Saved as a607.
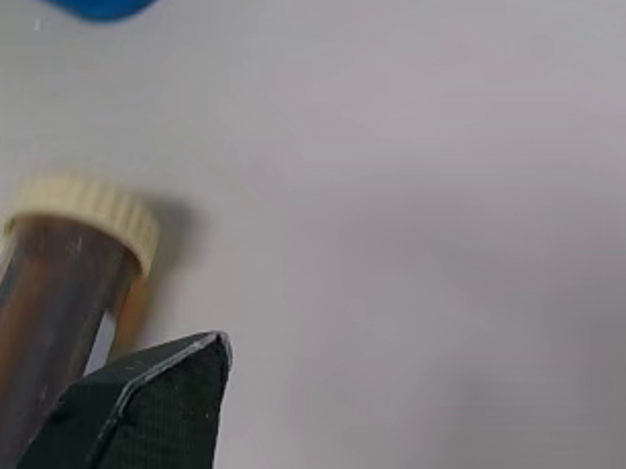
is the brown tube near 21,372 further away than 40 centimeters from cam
no
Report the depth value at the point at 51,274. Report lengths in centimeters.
19.3
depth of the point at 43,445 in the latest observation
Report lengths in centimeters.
7.0
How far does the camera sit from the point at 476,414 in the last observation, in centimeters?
16.3
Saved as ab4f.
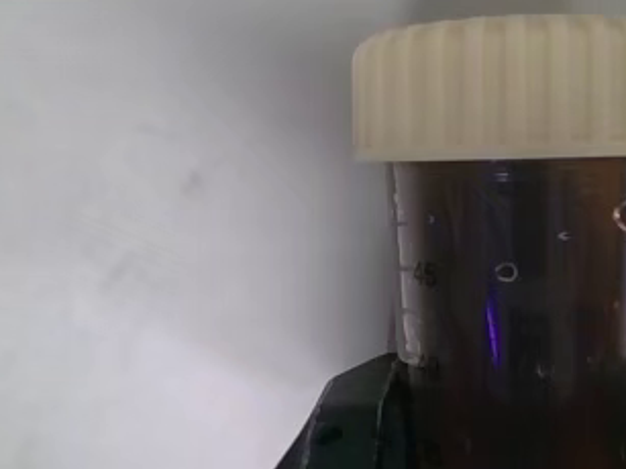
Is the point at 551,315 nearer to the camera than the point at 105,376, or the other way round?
point at 551,315
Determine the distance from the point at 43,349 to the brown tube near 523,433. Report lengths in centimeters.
6.7
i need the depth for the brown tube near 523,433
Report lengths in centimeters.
7.4
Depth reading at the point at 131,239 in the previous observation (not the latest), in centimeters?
19.6
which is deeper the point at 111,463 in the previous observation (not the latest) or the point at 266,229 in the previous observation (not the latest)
point at 266,229 in the previous observation (not the latest)
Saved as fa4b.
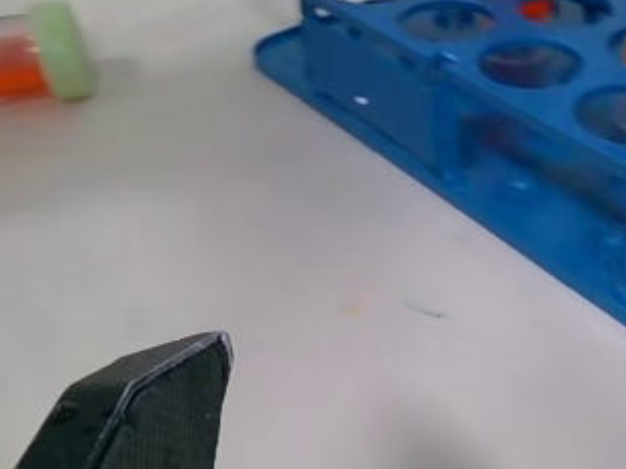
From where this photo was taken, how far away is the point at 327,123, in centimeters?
28.9
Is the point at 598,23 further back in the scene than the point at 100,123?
no
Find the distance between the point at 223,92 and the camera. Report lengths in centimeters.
31.2
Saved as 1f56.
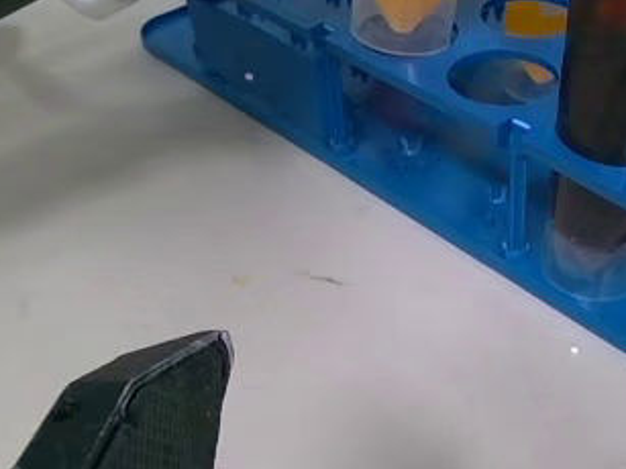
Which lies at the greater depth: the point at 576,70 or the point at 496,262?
point at 496,262
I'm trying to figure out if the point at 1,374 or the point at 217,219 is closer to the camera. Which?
point at 1,374
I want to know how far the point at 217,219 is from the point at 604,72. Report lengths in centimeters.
12.3
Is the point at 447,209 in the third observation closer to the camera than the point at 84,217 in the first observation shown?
no
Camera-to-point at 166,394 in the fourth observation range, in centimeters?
8.4
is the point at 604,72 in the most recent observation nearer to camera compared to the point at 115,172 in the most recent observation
yes
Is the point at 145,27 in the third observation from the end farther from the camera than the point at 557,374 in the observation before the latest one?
no
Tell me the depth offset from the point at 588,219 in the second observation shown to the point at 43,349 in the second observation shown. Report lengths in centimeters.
4.0
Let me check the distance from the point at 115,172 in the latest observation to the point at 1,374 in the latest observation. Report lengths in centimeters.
8.4
